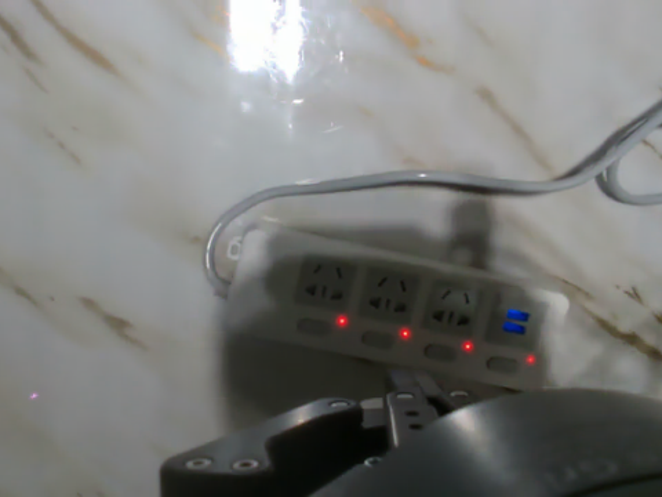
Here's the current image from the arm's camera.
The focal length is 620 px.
Compute the norm of the vector from the spot at pixel <566, 134> to the spot at pixel <91, 355>. Answer in cm.
Around 35.3 centimetres.
Depth to the spot at pixel <566, 134>, please. Answer in cm.
Around 41.8 centimetres.
I want to know how far the spot at pixel <91, 355> is from the camera. Answer in cm.
Around 42.7 centimetres.
